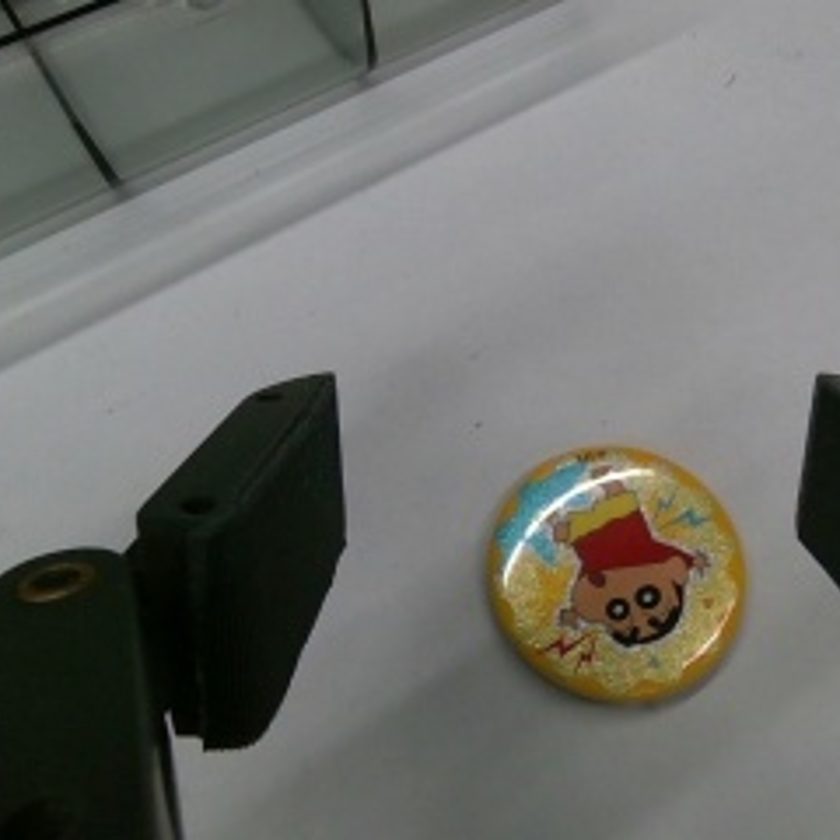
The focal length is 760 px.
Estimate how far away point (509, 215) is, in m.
0.158
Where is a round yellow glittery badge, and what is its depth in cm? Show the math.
Pixel: (614, 551)
Edges: (491, 575), (743, 575)
Span in pixels = 743 − 491 = 252 px
Physical span ≈ 4.2 cm
Distance from the camera = focal length × physical span ÷ span in pixels = 760 × 4.2 ÷ 252 = 12.7 cm
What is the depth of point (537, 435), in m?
0.140
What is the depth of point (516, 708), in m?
0.123
